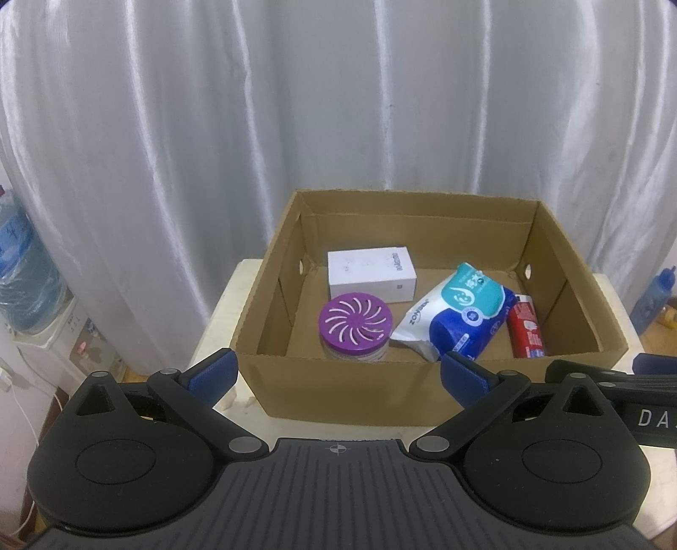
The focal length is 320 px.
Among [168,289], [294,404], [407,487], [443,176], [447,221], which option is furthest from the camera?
[168,289]

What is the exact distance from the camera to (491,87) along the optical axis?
0.319 metres

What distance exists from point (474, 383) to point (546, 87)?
1.380 feet

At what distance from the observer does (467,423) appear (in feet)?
0.220

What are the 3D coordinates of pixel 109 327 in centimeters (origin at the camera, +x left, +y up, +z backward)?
(60.7, -13.2, -66.2)

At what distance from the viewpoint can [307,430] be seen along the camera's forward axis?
249 mm

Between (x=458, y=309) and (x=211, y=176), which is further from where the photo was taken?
(x=211, y=176)

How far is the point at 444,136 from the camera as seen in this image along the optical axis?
1.174ft

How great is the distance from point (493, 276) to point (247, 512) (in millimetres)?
373

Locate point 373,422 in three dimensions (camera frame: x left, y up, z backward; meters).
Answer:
(-0.028, -0.120, -0.240)

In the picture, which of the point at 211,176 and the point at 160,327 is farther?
the point at 160,327

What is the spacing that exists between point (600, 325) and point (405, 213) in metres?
0.223

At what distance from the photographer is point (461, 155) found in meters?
0.375

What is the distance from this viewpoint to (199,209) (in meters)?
0.447

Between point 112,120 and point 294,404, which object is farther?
point 112,120

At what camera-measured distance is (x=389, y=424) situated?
24.1cm

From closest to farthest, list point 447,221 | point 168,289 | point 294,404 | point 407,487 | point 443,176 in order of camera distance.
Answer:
point 407,487
point 294,404
point 447,221
point 443,176
point 168,289

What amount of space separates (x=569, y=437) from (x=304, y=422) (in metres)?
0.236

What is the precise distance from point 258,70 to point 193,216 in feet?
0.798

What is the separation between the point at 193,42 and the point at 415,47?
0.932 ft

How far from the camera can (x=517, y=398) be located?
0.072 meters

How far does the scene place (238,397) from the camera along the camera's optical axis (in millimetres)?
276

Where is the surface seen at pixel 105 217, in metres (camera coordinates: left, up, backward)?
(0.415, 0.108, -0.439)
